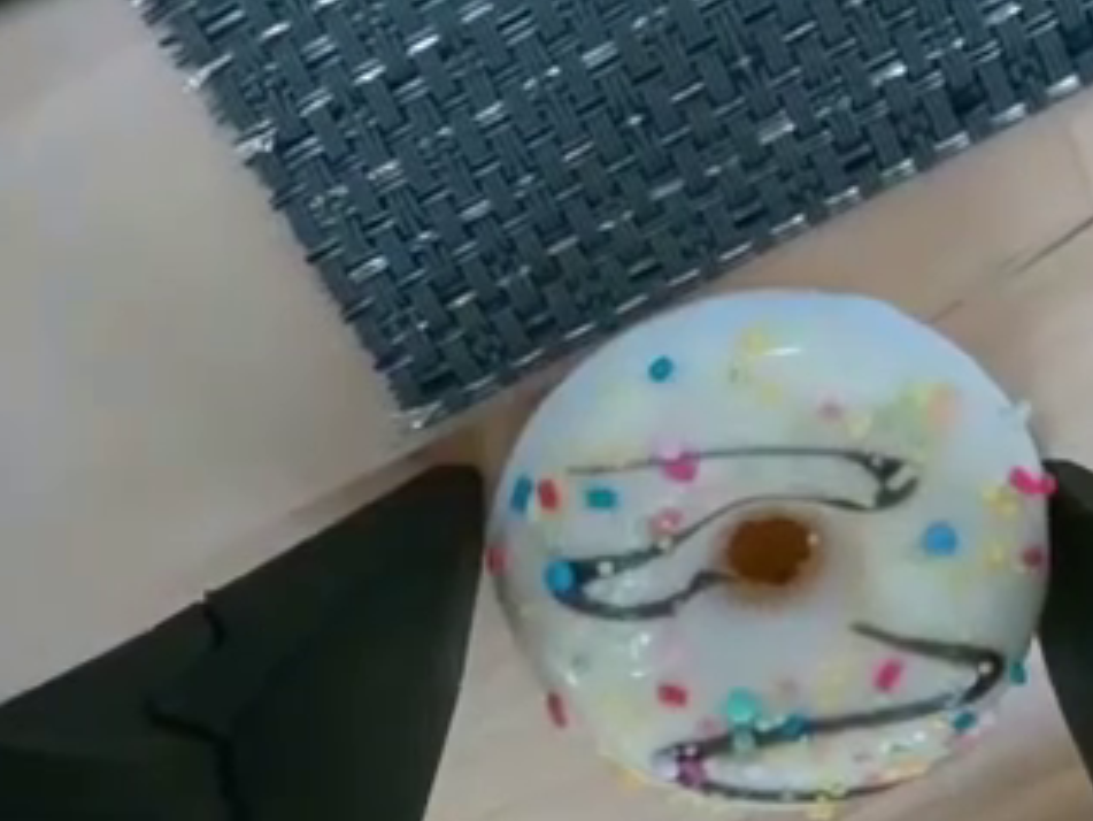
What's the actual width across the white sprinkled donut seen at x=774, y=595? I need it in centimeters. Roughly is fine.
5 centimeters.
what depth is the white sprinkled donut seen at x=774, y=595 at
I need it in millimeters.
91 millimeters.
